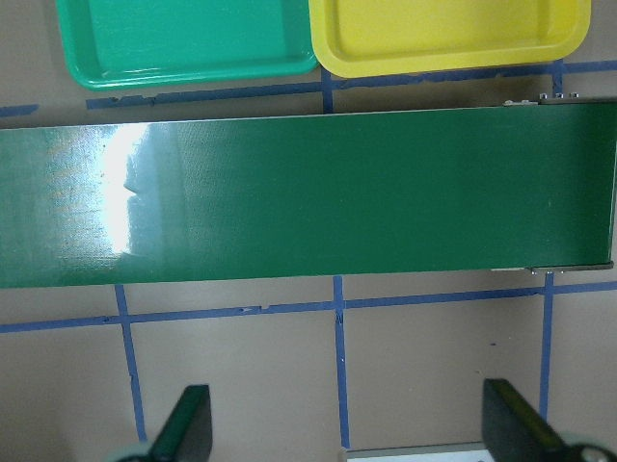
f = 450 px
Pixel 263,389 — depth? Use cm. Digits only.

53.4

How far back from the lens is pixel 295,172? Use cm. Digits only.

40.8

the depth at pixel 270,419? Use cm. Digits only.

54.3

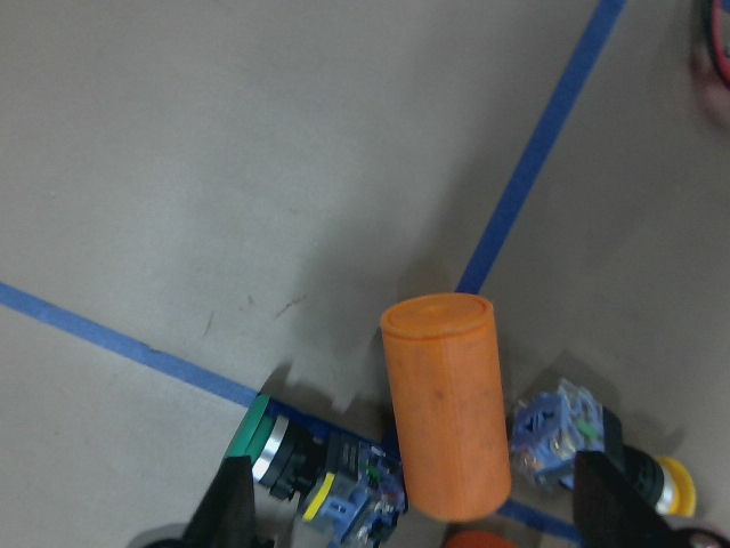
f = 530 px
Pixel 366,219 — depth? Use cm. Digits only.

23.1

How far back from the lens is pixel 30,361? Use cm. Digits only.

24.6

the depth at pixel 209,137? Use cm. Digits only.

22.4

